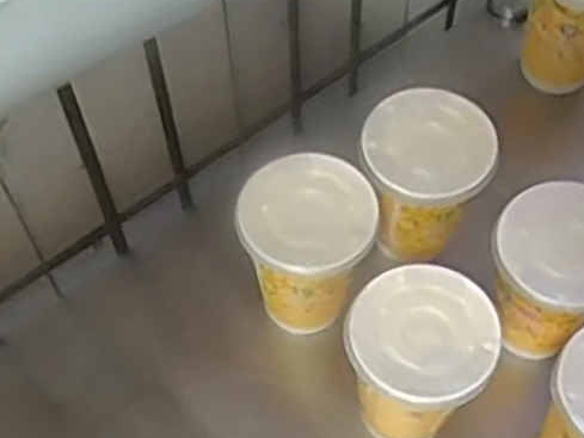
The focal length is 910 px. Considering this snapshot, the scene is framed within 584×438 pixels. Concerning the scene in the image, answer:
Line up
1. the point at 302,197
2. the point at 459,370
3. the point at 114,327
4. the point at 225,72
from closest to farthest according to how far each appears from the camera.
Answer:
1. the point at 459,370
2. the point at 302,197
3. the point at 225,72
4. the point at 114,327

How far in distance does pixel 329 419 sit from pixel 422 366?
0.140 meters

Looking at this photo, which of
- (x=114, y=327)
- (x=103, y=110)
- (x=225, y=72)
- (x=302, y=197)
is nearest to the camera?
(x=302, y=197)

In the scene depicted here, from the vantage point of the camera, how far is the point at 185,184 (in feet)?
2.283

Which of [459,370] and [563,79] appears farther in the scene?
[563,79]

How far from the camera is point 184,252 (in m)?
0.718

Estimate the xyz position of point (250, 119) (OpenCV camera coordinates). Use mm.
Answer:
(-32, -76, 705)

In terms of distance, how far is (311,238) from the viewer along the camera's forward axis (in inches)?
19.60

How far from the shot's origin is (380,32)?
0.740 meters

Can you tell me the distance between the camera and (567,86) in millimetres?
658

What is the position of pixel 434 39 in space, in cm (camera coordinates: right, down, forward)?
(12.4, -15.6, 79.8)

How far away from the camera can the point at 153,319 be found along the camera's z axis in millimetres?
714

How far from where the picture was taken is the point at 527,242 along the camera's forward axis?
498mm

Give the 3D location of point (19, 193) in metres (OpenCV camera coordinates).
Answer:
(-0.173, -0.016, 0.583)

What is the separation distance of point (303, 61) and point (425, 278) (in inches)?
10.80

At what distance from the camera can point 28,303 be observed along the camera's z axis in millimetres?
667

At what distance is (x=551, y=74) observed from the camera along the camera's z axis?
653mm

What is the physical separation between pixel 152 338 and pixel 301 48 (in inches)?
9.88

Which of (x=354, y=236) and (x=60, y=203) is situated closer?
(x=354, y=236)

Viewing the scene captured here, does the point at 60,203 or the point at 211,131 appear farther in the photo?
the point at 211,131

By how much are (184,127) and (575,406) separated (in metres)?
0.339

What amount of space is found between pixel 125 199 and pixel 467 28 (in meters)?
0.332

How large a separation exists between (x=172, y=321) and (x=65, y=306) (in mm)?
85
